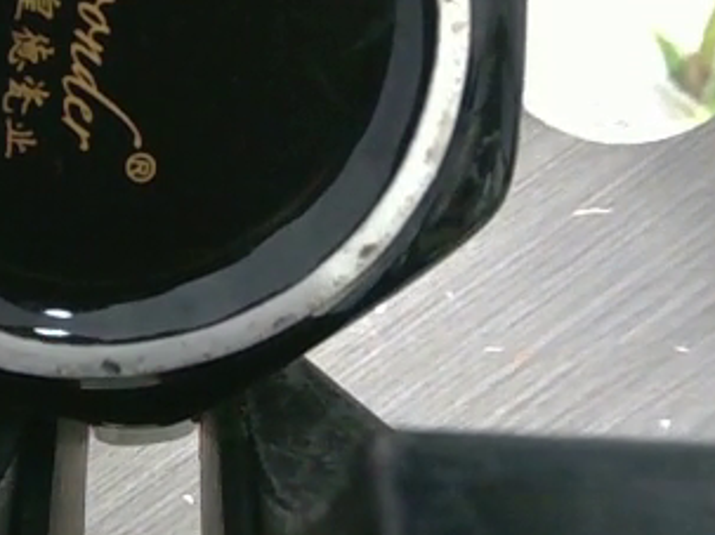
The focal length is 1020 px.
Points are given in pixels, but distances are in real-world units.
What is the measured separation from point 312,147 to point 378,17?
0.43 inches

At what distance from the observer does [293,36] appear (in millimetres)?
72

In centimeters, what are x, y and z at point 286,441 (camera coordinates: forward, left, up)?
(8.5, 0.6, -1.4)

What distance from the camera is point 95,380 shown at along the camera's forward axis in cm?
8.2

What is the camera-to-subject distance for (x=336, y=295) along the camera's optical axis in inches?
3.28

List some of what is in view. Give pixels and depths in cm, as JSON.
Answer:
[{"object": "black mug", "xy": [102, 27], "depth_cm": 7.1}]

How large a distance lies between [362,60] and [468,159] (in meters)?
0.01

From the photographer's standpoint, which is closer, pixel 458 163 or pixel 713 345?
pixel 458 163

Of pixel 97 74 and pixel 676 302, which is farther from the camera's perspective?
pixel 676 302

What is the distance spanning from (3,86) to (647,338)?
27.9cm

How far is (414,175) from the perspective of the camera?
0.08 metres

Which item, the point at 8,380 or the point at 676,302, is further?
the point at 676,302

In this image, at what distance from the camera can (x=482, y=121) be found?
0.262 feet

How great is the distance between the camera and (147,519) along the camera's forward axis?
11.97 inches

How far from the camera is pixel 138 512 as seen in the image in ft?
0.99

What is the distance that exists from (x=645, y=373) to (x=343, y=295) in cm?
26.0

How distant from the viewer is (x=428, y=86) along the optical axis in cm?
7.6

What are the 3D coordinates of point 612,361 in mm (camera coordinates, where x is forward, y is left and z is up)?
(325, -73, -27)
